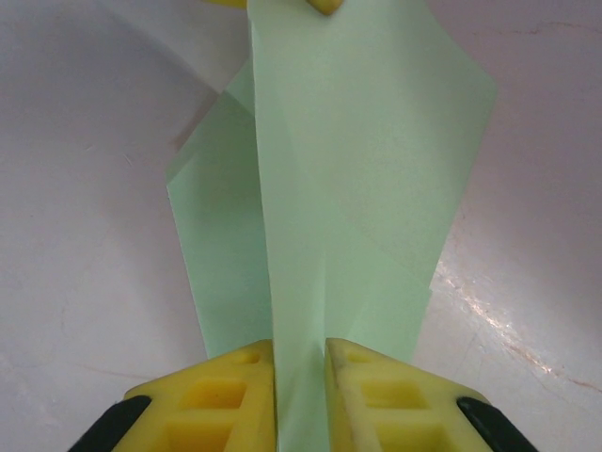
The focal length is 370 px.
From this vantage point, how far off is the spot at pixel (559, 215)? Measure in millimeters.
137mm.

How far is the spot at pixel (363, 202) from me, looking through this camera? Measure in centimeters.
12.8cm.

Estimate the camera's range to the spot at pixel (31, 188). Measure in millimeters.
122mm.

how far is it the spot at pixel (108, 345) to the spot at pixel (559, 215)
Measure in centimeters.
16.0cm.

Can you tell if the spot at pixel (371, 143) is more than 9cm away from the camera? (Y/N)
Y.

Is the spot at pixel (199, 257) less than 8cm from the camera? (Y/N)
N.

